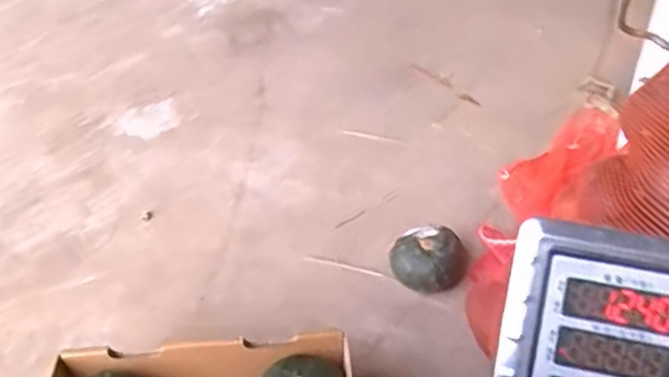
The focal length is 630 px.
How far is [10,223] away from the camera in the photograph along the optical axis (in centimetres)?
95.5

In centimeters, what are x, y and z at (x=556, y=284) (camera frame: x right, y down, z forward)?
(14.0, 6.0, 39.8)

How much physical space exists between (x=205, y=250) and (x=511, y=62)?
0.687 m

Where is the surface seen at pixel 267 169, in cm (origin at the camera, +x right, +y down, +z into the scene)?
(-10.8, -3.0, 102.0)

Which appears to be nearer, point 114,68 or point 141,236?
point 141,236

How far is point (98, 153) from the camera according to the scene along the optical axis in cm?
106.1

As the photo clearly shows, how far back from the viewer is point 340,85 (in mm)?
1176

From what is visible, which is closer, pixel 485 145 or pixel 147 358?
pixel 147 358

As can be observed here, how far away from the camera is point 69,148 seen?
1077 millimetres

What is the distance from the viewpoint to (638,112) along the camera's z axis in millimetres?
635

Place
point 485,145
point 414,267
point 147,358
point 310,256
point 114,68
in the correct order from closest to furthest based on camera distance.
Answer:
point 147,358, point 414,267, point 310,256, point 485,145, point 114,68

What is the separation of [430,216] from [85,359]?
511 millimetres

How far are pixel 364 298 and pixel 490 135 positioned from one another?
398 millimetres

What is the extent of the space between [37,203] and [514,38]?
927mm

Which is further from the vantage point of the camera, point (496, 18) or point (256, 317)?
point (496, 18)

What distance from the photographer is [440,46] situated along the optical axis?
1250 millimetres

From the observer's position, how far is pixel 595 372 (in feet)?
1.288

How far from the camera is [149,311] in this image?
0.842 meters

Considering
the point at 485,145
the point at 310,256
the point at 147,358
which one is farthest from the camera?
the point at 485,145

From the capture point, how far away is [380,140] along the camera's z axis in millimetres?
1058

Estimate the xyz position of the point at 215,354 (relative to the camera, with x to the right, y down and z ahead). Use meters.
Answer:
(-0.125, 0.173, 0.661)

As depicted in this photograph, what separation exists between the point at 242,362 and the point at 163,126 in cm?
56.6

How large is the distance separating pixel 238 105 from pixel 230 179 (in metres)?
0.202
